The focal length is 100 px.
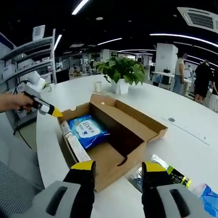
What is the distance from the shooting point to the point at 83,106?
0.40 meters

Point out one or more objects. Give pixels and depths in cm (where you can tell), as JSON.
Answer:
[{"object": "wipe pack", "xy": [88, 129], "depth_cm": 33.8}, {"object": "black-and-green packet", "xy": [171, 174]}, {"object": "blue bag", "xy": [210, 200]}, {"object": "carton", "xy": [76, 147], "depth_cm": 22.5}, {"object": "box", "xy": [119, 170], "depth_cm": 17.6}]

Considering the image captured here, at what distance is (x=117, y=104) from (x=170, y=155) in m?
0.34

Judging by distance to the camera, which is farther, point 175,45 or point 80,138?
point 175,45

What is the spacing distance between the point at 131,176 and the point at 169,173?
0.12 meters

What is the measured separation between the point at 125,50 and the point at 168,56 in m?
2.88

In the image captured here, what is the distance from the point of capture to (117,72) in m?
0.59

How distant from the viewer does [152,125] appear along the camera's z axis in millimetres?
341

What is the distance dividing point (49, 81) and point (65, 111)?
2088mm

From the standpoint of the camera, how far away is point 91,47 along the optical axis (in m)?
5.72

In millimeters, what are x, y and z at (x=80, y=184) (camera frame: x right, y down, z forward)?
(-25, 60, 58)

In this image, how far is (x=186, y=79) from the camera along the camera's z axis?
241.2cm

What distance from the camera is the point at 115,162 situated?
247mm

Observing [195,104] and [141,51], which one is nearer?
[195,104]

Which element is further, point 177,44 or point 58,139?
point 177,44

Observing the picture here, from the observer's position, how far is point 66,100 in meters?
0.69

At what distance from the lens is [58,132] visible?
1.232ft

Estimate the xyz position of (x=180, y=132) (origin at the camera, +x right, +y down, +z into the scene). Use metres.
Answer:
(0.316, 0.100, 0.334)
